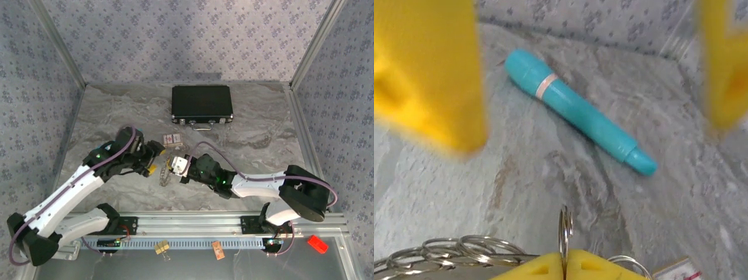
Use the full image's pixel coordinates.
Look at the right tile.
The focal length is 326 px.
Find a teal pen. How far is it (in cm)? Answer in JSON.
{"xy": [576, 112], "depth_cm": 40.1}
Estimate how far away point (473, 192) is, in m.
0.293
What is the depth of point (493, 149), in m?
0.340
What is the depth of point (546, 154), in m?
0.366
